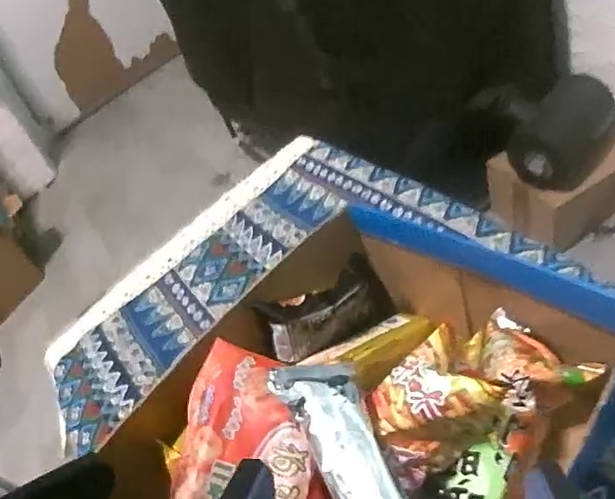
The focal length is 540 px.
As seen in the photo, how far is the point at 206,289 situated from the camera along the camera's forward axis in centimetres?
53.8

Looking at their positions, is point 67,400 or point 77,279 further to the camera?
point 77,279

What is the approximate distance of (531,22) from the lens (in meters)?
0.791

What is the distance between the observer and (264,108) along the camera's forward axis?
83.7cm

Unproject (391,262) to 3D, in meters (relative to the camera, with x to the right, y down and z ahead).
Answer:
(0.061, 0.009, 0.392)

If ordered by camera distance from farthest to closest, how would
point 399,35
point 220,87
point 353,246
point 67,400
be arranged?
1. point 220,87
2. point 399,35
3. point 67,400
4. point 353,246

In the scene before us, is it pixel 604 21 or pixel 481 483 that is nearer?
pixel 481 483

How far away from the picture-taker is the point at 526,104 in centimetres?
82.6

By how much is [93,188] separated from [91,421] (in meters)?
1.447

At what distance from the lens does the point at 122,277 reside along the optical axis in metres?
1.315

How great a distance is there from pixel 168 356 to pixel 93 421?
3.76 inches

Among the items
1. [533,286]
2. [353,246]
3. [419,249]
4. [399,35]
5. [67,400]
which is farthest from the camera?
[399,35]

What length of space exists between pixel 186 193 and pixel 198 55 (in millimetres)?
687

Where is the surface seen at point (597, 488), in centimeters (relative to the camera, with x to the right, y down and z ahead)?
(17.6, 14.4, 27.0)

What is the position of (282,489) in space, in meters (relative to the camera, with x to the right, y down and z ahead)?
(-0.015, 0.119, 0.251)

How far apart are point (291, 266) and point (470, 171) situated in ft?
2.069

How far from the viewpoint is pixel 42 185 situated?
192.5 centimetres

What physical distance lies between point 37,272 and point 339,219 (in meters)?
1.344

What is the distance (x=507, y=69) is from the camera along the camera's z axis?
82.4 cm

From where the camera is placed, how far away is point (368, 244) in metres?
0.400

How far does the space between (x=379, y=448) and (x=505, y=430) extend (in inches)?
3.05

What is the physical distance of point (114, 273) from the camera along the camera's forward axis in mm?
1342

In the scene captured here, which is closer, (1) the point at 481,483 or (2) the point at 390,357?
(1) the point at 481,483
